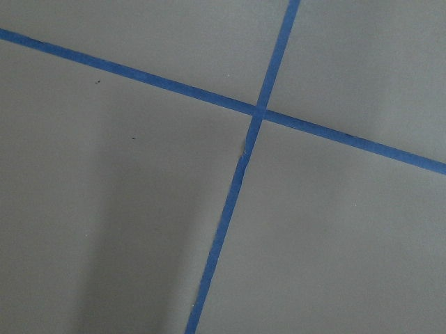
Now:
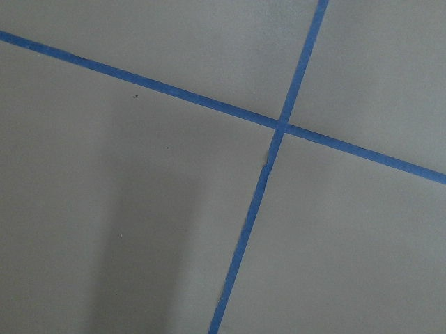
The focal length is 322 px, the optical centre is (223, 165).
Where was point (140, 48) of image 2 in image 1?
[102, 29]
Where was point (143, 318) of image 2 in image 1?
[111, 325]
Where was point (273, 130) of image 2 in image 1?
[250, 116]
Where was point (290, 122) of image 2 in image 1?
[268, 107]
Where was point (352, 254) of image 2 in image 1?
[340, 253]
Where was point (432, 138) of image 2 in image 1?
[428, 123]
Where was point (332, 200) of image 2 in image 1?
[316, 193]
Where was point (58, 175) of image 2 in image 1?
[16, 171]
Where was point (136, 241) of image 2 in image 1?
[102, 241]
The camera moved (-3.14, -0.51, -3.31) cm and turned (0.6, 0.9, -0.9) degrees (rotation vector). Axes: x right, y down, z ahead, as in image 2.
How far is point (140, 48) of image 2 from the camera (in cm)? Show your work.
Same point in image 1: (102, 29)
Lens distortion: small
Without the rotation = (102, 29) rotated by (-0.6, -0.9, 0.9) degrees = (99, 30)
Disparity in x = 99 - 140 = -41 px
Pixels from centre = 99 - 223 = -124 px
Depth = (focal length × move right - pixels from centre × move ahead) / disparity = (322 × (-3.14) - (-124) × (-3.31)) / (-41) = (-1011.08 - 410.44) / (-41) = -1421.52 / (-41) = 34.7 cm
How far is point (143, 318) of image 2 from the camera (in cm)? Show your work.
Same point in image 1: (111, 325)
Lens distortion: small
Without the rotation = (111, 325) rotated by (-0.6, -0.9, 0.9) degrees = (102, 328)
Disparity in x = 102 - 143 = -41 px
Pixels from centre = 102 - 223 = -121 px
Depth = (focal length × move right - pixels from centre × move ahead) / disparity = (322 × (-3.14) - (-121) × (-3.31)) / (-41) = (-1011.08 - 400.51) / (-41) = -1411.59 / (-41) = 34.4 cm
